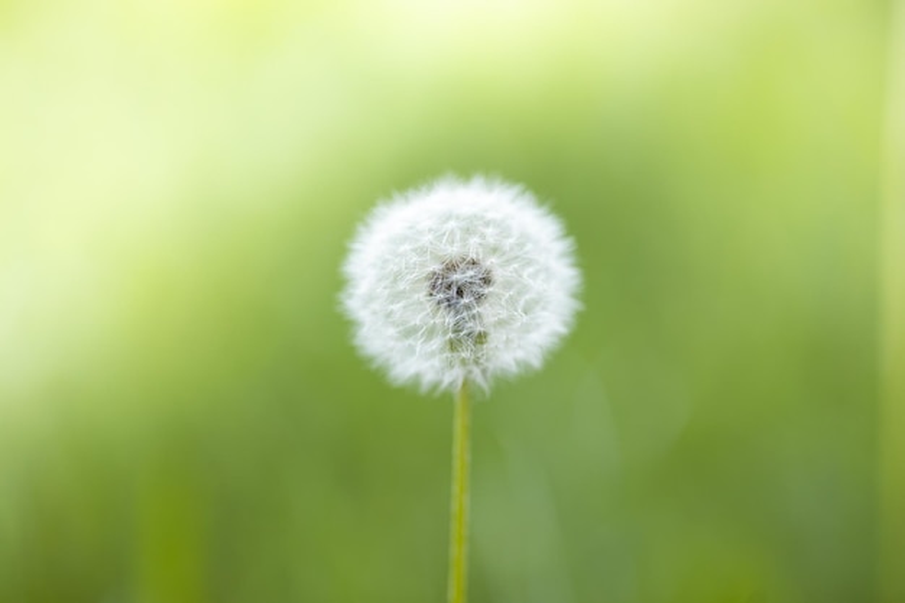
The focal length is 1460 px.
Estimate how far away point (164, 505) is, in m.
0.370
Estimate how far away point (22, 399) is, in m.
0.370
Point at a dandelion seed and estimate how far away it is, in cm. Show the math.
Position in the image: (459, 284)
Edges: (343, 307), (574, 263)
Span in pixels = √((574 − 343)² + (307 − 263)²) = 235 px
Physical span ≈ 4.5 cm
Distance from the camera = focal length × physical span ÷ span in pixels = 1460 × 4.5 ÷ 235 = 28.0 cm
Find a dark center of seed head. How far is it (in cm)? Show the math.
Position in the image: (460, 284)
Edges: (431, 295), (489, 272)
Span in pixels = √((489 − 431)² + (295 − 272)²) = 62 px
Physical span ≈ 1.2 cm
Distance from the camera = focal length × physical span ÷ span in pixels = 1460 × 1.2 ÷ 62 = 28.3 cm
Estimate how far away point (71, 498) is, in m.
0.367
